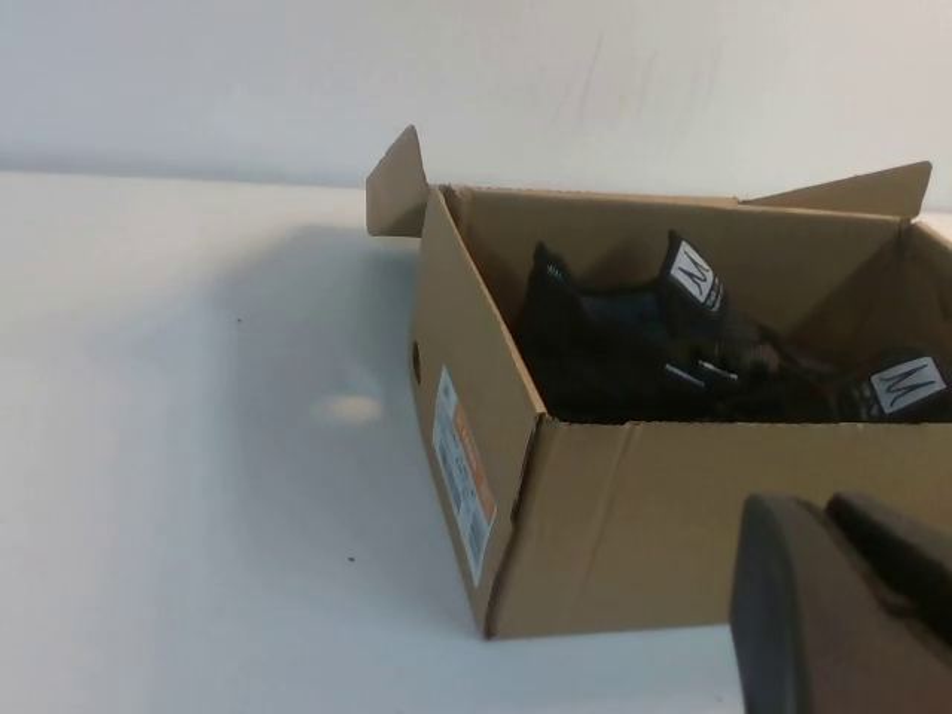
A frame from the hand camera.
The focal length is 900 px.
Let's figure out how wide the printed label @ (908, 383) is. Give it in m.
0.019 meters
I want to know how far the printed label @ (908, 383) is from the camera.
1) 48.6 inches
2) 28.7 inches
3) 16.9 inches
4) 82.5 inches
3)
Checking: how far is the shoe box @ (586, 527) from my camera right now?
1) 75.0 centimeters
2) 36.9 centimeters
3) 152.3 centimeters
2)
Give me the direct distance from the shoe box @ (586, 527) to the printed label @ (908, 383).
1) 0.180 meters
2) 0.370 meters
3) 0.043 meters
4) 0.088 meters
1)
